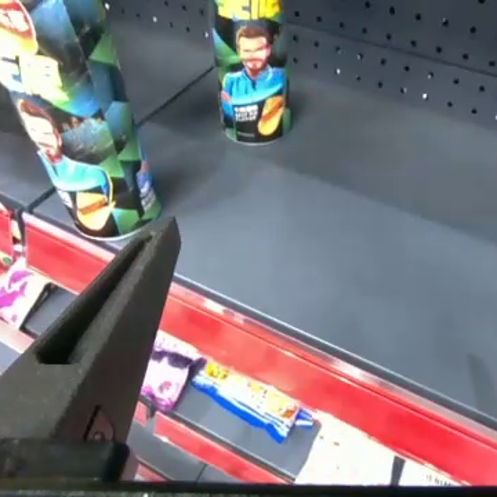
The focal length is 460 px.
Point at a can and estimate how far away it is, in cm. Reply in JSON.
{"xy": [43, 39], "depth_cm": 22.0}
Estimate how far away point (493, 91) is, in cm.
42.6
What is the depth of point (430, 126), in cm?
44.9
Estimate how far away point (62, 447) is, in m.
0.06
